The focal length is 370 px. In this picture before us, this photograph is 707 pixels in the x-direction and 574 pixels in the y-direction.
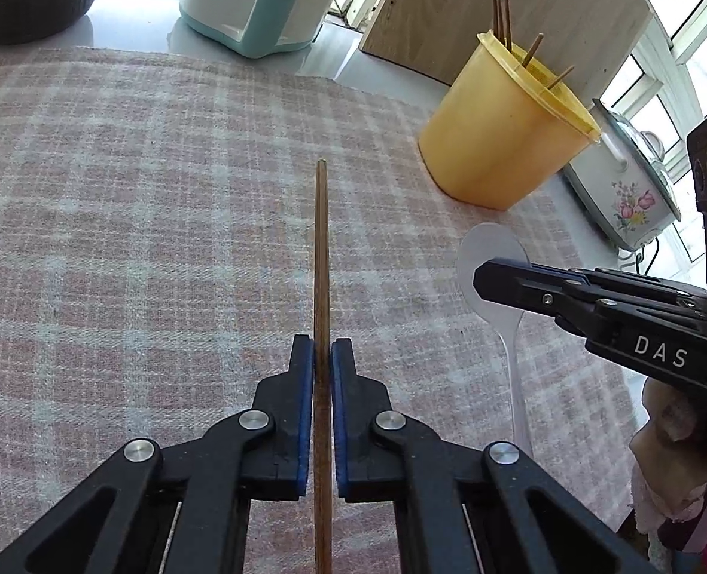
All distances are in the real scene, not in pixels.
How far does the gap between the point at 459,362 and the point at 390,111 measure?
27.0 cm

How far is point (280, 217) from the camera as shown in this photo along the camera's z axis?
0.766ft

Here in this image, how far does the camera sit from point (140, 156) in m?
0.201

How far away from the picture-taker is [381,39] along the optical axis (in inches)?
16.55

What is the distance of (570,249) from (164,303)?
456mm

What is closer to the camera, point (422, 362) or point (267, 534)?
point (267, 534)

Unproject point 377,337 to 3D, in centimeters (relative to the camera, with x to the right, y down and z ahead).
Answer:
(1.5, 3.1, 22.7)

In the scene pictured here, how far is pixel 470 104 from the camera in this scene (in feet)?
0.919

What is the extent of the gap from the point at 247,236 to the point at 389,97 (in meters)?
0.272

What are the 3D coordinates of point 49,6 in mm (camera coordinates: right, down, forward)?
(-271, -250, 168)

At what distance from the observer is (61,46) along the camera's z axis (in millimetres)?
204

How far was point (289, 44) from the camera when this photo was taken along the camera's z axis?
32.3 cm

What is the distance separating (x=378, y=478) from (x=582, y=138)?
0.323 meters

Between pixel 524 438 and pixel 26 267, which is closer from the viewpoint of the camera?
pixel 26 267

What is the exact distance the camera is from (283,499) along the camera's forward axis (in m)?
0.070

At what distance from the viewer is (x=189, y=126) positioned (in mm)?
231

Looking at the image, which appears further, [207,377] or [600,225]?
[600,225]
